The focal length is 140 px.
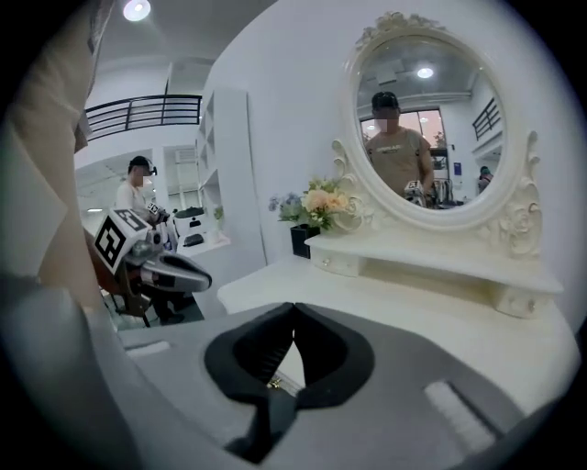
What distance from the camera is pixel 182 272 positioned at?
177 mm

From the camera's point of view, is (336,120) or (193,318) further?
(193,318)

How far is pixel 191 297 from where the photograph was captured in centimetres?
144.7

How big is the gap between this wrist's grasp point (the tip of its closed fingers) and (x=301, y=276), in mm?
345

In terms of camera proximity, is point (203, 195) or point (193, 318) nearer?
point (193, 318)

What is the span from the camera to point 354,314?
263mm

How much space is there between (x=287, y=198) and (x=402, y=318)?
0.581 metres

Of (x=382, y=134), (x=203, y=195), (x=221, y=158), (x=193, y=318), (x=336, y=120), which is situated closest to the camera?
(x=382, y=134)

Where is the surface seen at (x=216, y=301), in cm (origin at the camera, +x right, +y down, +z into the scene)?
(-57.0, 50.5, 88.8)

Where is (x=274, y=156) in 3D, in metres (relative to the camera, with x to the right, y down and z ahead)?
(-0.113, -0.444, 0.742)

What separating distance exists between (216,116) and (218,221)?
1016 mm

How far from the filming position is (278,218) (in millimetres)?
671

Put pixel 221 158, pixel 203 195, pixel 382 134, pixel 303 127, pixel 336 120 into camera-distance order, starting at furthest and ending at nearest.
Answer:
pixel 203 195 > pixel 221 158 > pixel 303 127 > pixel 336 120 > pixel 382 134

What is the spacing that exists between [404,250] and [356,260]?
13.4 centimetres

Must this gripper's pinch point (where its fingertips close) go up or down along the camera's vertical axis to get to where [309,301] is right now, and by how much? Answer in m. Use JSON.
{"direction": "down", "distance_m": 0.118}

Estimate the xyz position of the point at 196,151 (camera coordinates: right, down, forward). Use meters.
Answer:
(-1.157, -0.975, 1.310)

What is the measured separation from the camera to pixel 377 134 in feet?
1.150

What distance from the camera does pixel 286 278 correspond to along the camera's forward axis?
0.437 metres

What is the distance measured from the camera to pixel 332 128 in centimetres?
44.0

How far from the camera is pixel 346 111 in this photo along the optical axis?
1.203 ft

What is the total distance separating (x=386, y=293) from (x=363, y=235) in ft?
0.672

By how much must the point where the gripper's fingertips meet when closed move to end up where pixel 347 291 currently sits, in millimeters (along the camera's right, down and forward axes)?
(147, 101, 232)

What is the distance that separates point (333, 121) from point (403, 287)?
59.5 cm

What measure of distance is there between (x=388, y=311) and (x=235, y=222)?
0.960 m

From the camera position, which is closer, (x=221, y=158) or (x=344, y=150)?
(x=344, y=150)

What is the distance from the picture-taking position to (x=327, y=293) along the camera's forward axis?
34.5 centimetres

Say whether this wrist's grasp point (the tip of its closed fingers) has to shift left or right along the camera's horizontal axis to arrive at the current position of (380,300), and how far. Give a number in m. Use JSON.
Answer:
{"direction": "right", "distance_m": 0.213}
